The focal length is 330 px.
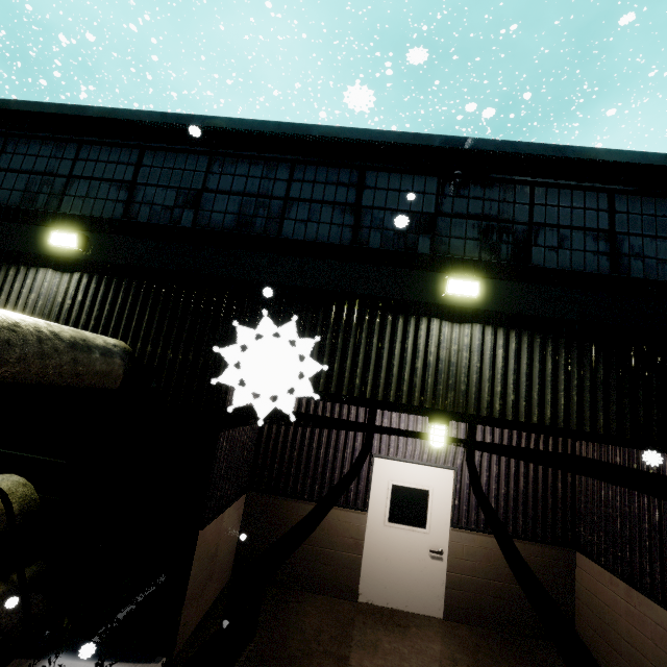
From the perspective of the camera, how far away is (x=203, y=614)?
5.00 meters

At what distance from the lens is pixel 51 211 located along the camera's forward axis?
561 cm

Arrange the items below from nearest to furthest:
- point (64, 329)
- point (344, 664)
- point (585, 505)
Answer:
point (64, 329)
point (344, 664)
point (585, 505)

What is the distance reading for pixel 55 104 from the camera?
580cm

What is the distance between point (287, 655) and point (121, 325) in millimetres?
5181

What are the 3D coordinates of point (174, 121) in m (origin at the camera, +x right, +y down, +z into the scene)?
(-2.68, -3.57, 5.62)

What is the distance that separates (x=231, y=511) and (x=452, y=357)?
4.43 metres

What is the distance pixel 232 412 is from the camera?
16.6ft

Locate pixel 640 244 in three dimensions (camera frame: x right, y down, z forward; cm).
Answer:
(462, -134, 502)

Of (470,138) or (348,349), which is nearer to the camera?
(348,349)

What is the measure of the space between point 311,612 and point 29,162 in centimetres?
915

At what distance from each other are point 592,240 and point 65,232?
815 cm

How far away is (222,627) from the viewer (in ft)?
15.7

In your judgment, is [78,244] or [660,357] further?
[78,244]

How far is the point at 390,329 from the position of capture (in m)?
4.82

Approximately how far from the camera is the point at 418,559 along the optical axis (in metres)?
6.01

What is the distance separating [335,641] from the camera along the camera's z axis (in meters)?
4.87

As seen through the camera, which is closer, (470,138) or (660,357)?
(660,357)

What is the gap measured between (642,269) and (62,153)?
32.0 ft

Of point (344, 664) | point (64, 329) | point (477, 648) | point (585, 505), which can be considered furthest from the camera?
point (585, 505)

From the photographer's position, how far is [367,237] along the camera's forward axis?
529 cm

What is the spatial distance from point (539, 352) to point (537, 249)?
64.3 inches

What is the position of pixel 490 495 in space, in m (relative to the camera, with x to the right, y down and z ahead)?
(2.88, 2.98, 6.12)
